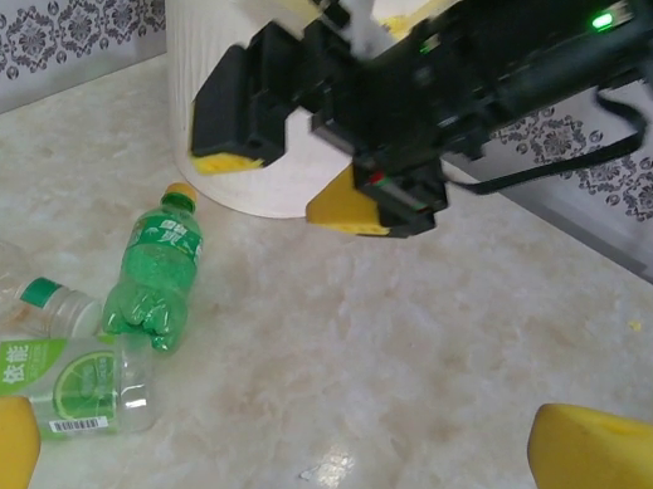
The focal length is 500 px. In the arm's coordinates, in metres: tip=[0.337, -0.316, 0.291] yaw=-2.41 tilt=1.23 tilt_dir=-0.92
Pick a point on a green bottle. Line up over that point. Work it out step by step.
Green bottle: pixel (155, 273)
Spot straight below the gripper: below the picture
Gap right in the picture: about -0.056 m
Gap up in the picture: about 0.206 m
Picture right, in the arm's axes = (cos(yaw), sin(yaw)) = (cos(-2.41), sin(-2.41)) = (-0.744, -0.668)
Picture up, in the arm's axes = (-sin(yaw), cos(yaw)) = (0.668, -0.744)
Move = gap right * picture right + gap up * picture up = -0.056 * (-0.744, -0.668) + 0.206 * (0.668, -0.744) = (0.179, -0.116) m
Target = tip + move = (0.337, -0.316) + (0.179, -0.116) = (0.516, -0.432) m
Length of the move = sqrt(0.179^2 + (-0.116)^2) = 0.213 m
Lined up to begin with (within 0.02 m)? 0.213 >= 0.02, so no
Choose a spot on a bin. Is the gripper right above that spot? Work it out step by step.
Bin: pixel (215, 28)
Spot straight below the gripper: below the picture
Gap right in the picture: about -0.037 m
Gap up in the picture: about 0.337 m
Picture right, in the arm's axes = (cos(yaw), sin(yaw)) = (cos(-2.41), sin(-2.41)) = (-0.744, -0.668)
Picture up, in the arm's axes = (-sin(yaw), cos(yaw)) = (0.668, -0.744)
Move = gap right * picture right + gap up * picture up = -0.037 * (-0.744, -0.668) + 0.337 * (0.668, -0.744) = (0.253, -0.226) m
Target = tip + move = (0.337, -0.316) + (0.253, -0.226) = (0.590, -0.542) m
Length of the move = sqrt(0.253^2 + (-0.226)^2) = 0.339 m
Lined up (within 0.02 m)? 0.339 >= 0.02, so no
